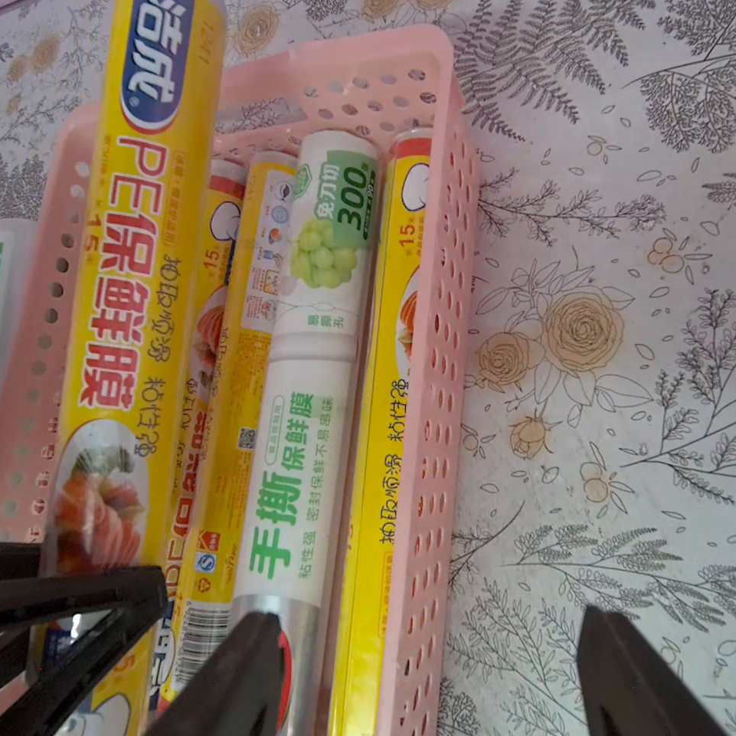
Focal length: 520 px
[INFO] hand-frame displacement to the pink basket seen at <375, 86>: left 0.026 meters, up 0.085 meters, forward 0.217 meters
